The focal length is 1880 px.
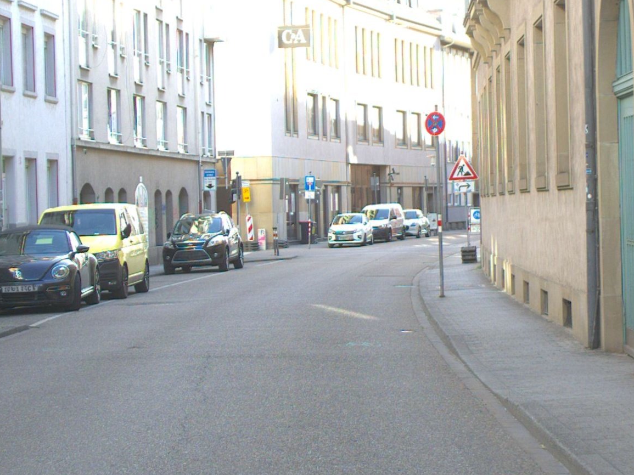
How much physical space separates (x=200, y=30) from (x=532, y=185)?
3653 centimetres

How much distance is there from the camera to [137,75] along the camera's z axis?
2166 inches

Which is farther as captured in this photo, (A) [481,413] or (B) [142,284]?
(B) [142,284]

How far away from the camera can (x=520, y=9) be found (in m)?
29.5

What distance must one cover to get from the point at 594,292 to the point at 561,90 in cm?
400

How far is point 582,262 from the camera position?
2200cm

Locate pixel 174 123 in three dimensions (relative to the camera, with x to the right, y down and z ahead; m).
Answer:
(-4.57, -3.63, 60.42)

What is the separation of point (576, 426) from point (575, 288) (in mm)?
10277

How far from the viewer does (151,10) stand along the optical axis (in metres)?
57.5

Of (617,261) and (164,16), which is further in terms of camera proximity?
(164,16)

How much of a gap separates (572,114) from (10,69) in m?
21.0

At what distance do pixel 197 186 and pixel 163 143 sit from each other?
286 inches

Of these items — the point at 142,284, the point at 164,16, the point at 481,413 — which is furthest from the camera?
the point at 164,16

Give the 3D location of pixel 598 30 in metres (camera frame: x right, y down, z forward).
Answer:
(3.02, -2.21, 20.24)

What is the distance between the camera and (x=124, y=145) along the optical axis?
5297 centimetres

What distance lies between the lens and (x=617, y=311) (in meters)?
19.6

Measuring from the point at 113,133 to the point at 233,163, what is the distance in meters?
14.2

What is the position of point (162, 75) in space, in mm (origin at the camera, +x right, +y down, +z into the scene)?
(-4804, -4995, 58533)

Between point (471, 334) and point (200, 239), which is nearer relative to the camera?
point (471, 334)

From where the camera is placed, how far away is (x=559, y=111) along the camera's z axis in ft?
83.6

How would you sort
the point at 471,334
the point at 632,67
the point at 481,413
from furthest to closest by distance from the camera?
the point at 471,334, the point at 632,67, the point at 481,413

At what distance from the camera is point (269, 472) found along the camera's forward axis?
36.8ft

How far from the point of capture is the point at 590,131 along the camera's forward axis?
21.0m
